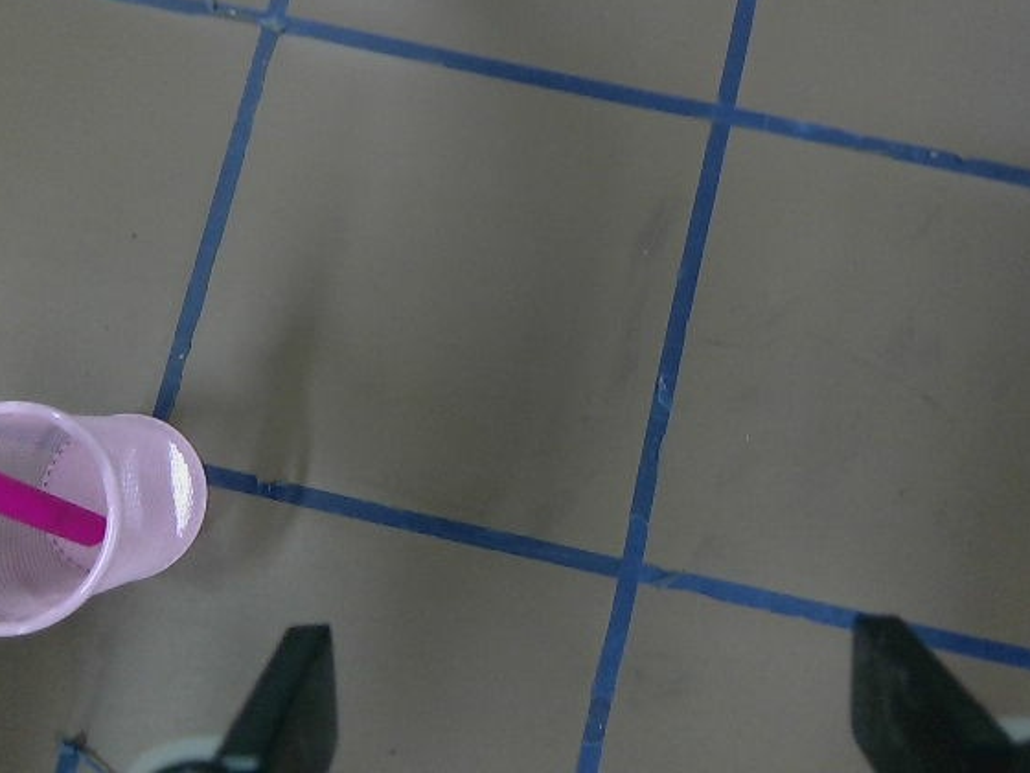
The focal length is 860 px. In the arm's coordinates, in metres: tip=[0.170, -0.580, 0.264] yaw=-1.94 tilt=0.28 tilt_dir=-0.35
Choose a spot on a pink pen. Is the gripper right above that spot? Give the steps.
Pink pen: at (15, 499)
Spot straight below the gripper: (556, 538)
Gap right in the image ≈ -0.222 m
Gap up in the image ≈ 0.026 m
Image right, in the arm's axes = (cos(yaw), sin(yaw)) = (cos(-1.94), sin(-1.94)) = (-0.361, -0.933)
Image up, in the arm's axes = (-sin(yaw), cos(yaw)) = (0.933, -0.361)
Move = gap right × image right + gap up × image up = -0.222 × (-0.361, -0.933) + 0.026 × (0.933, -0.361) = (0.104, 0.198) m
Goal = tip + move = (0.170, -0.580) + (0.104, 0.198) = (0.274, -0.382) m
Distance to move = √(0.104² + 0.198²) = 0.224 m
Lined up (within 0.02 m)? 0.224 ≥ 0.02, so no
